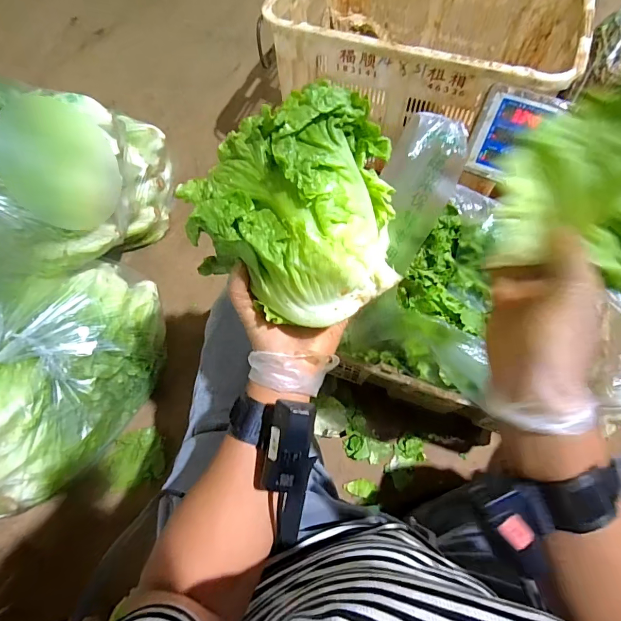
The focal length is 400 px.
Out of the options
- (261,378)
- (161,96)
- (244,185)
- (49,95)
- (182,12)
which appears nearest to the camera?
(244,185)

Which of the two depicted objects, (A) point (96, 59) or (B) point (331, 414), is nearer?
(B) point (331, 414)

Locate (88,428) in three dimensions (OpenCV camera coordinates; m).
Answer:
(-0.373, 0.198, 0.672)

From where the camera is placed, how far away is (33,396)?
0.607 m

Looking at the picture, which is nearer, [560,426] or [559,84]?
[560,426]

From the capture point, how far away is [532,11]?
1009mm

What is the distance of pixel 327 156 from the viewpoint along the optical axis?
292 millimetres

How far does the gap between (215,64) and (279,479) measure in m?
1.467

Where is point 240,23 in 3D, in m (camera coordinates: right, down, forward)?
(-0.256, -1.050, 1.463)

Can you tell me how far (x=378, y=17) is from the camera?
1.151 metres

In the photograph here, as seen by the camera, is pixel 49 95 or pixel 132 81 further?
pixel 132 81

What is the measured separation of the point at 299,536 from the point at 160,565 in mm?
154

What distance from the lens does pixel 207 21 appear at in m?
1.487

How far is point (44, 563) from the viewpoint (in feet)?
2.367

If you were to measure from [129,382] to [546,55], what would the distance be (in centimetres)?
128.5

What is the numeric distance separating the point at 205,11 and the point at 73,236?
129.6cm

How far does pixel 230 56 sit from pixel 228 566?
1.532 metres

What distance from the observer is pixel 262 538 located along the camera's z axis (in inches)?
12.87

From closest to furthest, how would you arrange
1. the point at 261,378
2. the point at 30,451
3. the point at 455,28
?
the point at 261,378, the point at 30,451, the point at 455,28

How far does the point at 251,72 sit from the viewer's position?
132.2 centimetres

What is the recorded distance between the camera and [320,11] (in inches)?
44.35

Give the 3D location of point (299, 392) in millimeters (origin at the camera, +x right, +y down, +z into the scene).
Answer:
(-9, 72, 349)

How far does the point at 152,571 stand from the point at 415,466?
58.1 centimetres
